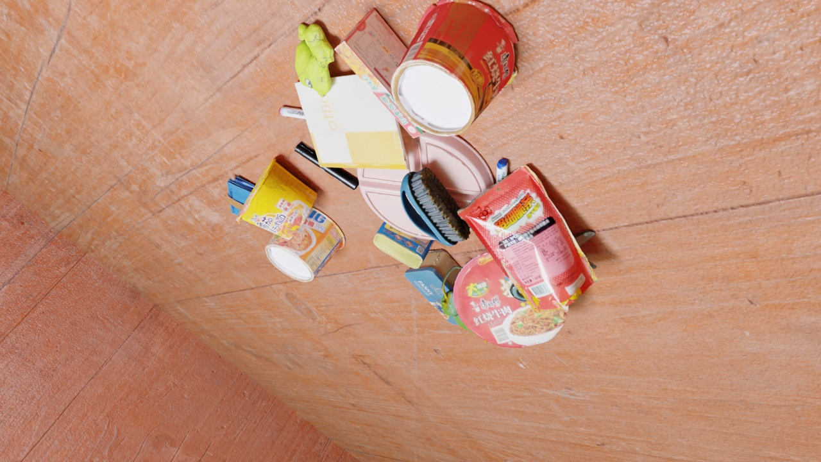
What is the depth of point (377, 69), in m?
0.760
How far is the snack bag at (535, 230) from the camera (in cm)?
87.4
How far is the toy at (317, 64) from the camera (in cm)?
85.3
